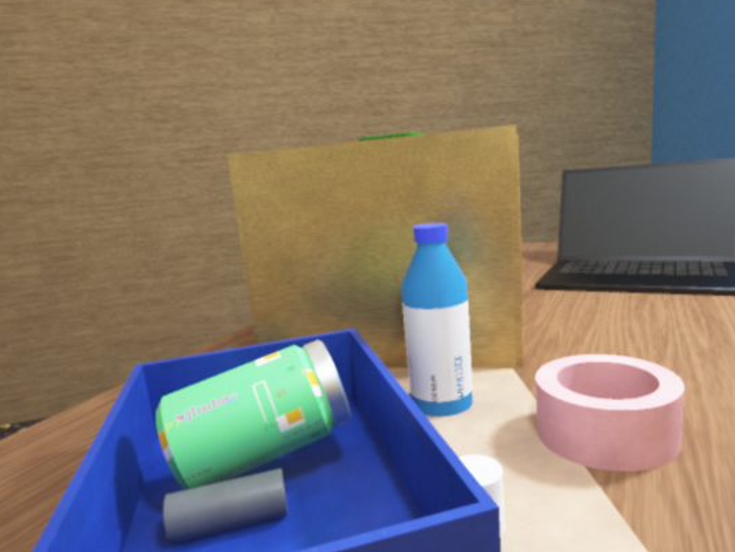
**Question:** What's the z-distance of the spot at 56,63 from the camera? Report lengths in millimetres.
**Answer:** 2393 millimetres

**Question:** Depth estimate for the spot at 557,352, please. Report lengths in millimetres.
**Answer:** 597 millimetres

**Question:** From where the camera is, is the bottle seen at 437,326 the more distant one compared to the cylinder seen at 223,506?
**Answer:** yes

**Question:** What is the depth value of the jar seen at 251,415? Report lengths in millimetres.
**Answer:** 348 millimetres

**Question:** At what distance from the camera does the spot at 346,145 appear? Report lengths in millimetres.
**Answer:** 561 millimetres

